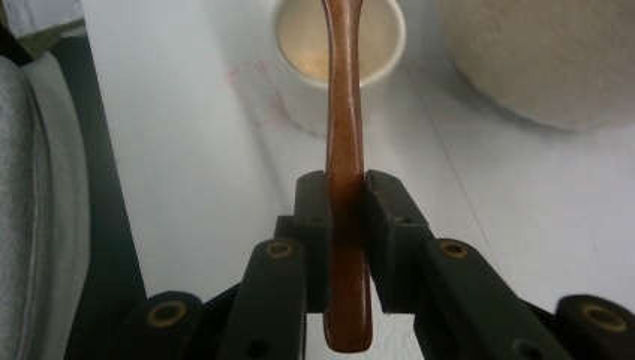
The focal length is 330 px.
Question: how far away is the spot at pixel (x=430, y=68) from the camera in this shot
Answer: approx. 0.222 metres

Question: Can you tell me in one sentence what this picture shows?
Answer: A black robotic gripper holds a brown wooden utensil over a white surface, with a white cup beneath its far end and a rounded beige object nearby.

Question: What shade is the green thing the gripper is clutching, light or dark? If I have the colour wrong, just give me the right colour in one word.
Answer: Brown

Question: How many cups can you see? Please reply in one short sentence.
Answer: There is one cup.

